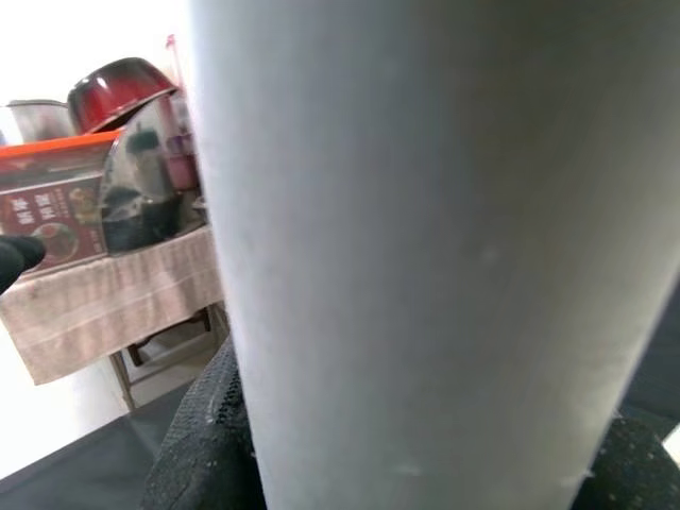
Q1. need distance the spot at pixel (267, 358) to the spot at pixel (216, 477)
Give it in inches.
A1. 0.7 inches

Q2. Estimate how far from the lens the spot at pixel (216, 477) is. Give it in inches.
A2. 2.4 inches

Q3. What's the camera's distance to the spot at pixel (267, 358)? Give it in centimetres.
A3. 6.1 centimetres

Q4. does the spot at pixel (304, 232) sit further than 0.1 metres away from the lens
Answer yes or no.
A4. No

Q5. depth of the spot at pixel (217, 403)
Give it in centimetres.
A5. 6.7 centimetres

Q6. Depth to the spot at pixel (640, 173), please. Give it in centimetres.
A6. 4.8 centimetres

